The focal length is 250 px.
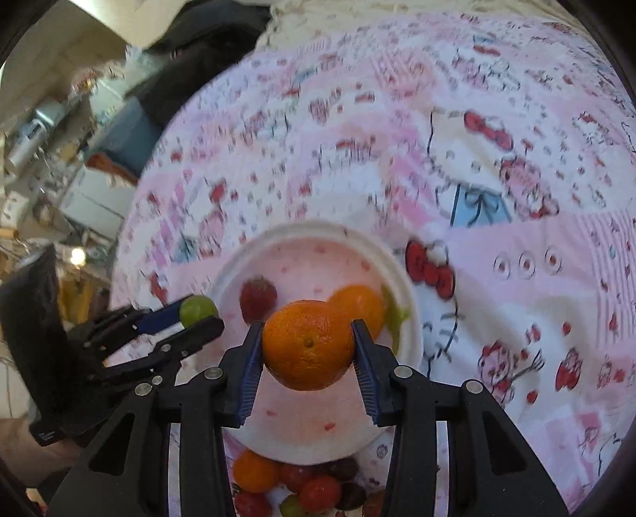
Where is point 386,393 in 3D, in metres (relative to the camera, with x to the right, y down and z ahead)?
(0.025, 0.041, 0.067)

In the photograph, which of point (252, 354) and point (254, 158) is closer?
point (252, 354)

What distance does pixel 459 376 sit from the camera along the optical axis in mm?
128

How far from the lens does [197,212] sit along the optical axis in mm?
308

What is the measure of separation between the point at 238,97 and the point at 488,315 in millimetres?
533

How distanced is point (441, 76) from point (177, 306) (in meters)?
0.377

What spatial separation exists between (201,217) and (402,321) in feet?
0.882

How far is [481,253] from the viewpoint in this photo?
137 millimetres

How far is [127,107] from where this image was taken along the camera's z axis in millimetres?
358

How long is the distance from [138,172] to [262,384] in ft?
1.603

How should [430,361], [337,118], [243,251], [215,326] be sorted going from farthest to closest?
1. [337,118]
2. [243,251]
3. [215,326]
4. [430,361]

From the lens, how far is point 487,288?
12.9cm

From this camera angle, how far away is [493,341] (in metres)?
0.120

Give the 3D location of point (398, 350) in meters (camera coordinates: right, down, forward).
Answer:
(0.059, 0.057, 0.147)

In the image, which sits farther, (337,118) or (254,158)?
(254,158)

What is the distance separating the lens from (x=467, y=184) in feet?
0.513

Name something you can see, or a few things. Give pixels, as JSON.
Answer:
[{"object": "red fruits", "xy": [318, 489]}]

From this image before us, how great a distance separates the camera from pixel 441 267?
0.479 feet
